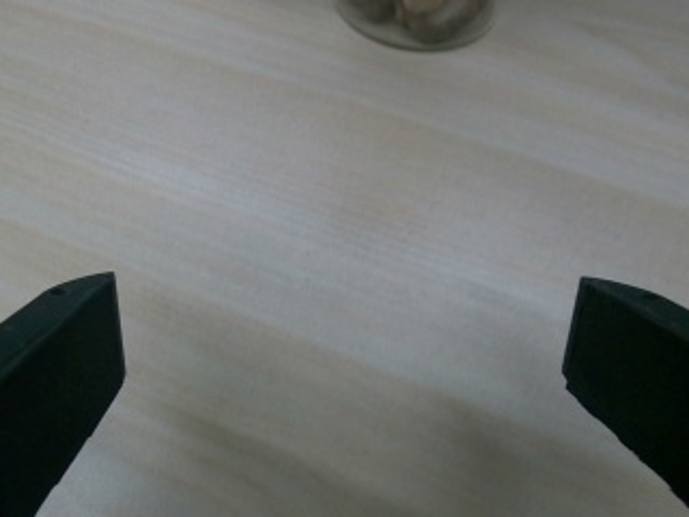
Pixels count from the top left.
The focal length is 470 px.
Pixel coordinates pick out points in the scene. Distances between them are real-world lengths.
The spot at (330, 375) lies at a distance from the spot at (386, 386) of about 1.4cm.
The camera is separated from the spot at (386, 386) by 12.1cm.
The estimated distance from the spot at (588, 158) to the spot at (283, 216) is 10.1cm.
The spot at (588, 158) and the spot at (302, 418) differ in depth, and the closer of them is the spot at (302, 418).
